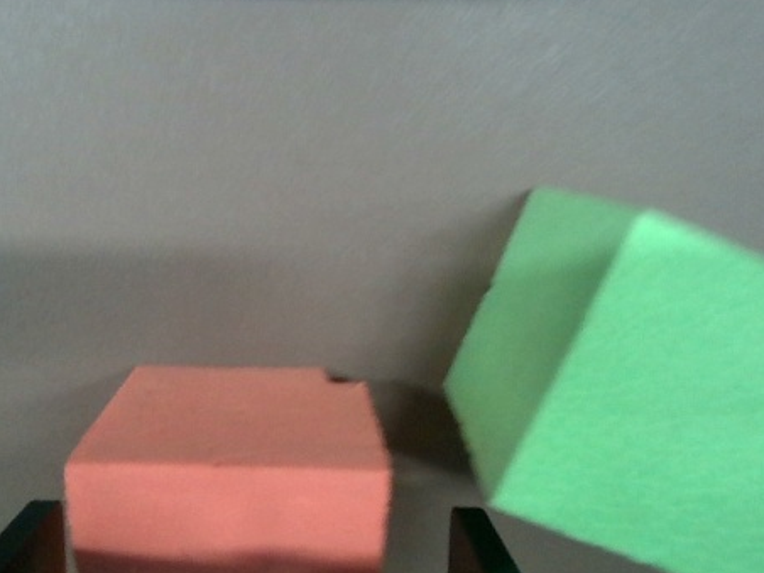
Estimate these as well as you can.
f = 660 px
Q: How far off is the green block at <641, 379> from the fingertips in each gripper direction? Reply in plain English.
A: Looks like 68 millimeters right, 52 millimeters up and 51 millimeters back.
Q: The gripper should point straight at the pink block at <229, 489>. How far must it move in each in-plane direction? Reply in plain English.
A: Translate 2 millimeters left and 30 millimeters up.
